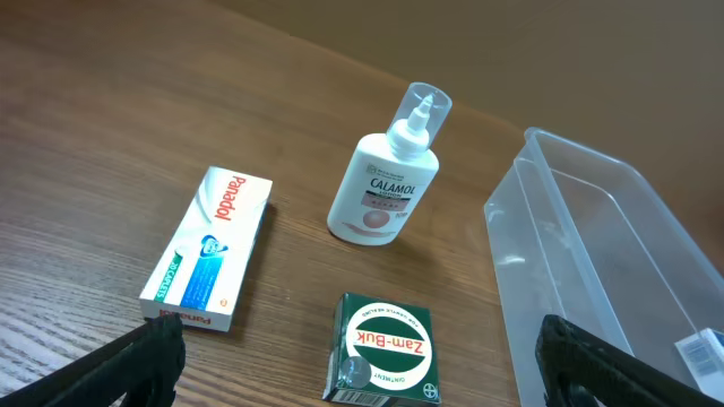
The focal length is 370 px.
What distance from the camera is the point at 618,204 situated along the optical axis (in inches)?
14.07

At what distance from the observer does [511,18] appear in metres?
0.509

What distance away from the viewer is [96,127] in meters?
0.309

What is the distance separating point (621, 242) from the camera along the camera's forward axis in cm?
34.9

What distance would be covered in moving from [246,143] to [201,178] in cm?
6.6

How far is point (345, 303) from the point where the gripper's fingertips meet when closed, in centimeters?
15.0

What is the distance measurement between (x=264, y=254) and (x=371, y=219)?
0.086 metres

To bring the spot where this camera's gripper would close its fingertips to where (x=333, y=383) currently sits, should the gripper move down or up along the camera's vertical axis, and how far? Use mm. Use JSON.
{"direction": "down", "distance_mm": 69}

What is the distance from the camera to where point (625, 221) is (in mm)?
350

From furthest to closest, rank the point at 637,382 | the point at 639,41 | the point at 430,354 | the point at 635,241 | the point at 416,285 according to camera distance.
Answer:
the point at 639,41 > the point at 635,241 > the point at 416,285 > the point at 430,354 > the point at 637,382

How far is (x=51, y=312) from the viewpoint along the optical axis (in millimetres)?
203

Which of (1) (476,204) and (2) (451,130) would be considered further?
(2) (451,130)

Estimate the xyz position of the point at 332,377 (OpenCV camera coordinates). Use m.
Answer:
(-0.018, 0.102, 0.216)

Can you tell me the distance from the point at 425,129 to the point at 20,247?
0.263 metres

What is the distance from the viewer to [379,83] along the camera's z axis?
54.8 centimetres

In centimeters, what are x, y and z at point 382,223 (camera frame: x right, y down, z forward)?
(1.6, 1.5, 29.1)

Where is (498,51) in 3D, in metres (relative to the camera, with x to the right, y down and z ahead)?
(0.200, -0.227, 0.540)

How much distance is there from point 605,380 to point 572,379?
0.012 metres

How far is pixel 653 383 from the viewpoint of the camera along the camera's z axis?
0.061 meters

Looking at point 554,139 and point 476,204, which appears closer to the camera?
point 554,139

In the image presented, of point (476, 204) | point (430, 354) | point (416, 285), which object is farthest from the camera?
point (476, 204)

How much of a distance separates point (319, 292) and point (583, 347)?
210 mm

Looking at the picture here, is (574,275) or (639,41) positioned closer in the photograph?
(574,275)

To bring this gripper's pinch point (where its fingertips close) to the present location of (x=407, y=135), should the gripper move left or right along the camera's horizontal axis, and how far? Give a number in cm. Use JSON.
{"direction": "right", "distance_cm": 3.0}

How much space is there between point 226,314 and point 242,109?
254mm

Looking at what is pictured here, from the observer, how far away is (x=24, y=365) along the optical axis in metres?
0.183

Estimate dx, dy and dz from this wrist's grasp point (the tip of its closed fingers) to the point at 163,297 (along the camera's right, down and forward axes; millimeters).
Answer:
(-111, 19, 110)
